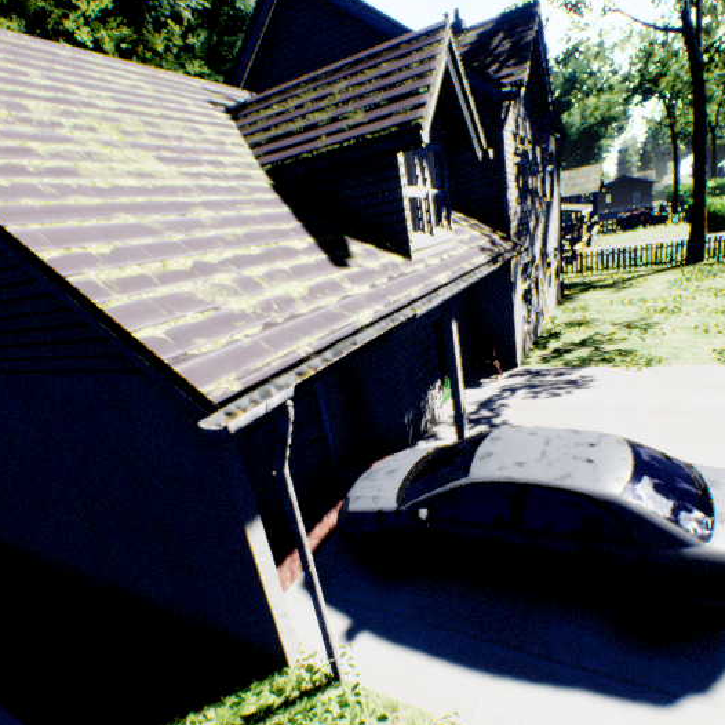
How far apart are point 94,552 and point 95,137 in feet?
17.7

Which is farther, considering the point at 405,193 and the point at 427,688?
the point at 405,193

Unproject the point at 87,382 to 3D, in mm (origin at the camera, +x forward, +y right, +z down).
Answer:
(4749, -2862, 224)

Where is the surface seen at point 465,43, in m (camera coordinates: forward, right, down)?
(12.55, 2.85, -8.72)

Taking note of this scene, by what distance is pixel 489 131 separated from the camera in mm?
11120

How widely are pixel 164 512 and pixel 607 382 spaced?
9984mm

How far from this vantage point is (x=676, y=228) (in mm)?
41610

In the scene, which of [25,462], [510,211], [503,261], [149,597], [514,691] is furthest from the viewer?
[510,211]

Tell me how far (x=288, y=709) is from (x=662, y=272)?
2569 centimetres

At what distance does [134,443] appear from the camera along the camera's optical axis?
186 inches

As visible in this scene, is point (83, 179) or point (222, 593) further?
point (222, 593)

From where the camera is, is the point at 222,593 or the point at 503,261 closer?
the point at 222,593

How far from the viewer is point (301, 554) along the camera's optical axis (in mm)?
4046

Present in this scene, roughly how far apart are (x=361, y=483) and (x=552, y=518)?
284cm

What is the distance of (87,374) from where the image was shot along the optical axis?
469 cm

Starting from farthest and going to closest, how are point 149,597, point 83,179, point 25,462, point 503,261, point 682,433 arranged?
1. point 503,261
2. point 682,433
3. point 25,462
4. point 149,597
5. point 83,179

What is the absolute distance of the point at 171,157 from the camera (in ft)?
19.6

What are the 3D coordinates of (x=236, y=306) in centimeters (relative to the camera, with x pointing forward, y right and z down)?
(402, -111, -48)

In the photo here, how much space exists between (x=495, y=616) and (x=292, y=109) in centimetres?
808

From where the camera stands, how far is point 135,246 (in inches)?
161

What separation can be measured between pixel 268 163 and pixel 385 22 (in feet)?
22.3

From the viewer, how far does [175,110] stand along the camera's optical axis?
7.54 meters

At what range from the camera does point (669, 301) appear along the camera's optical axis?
1676 centimetres
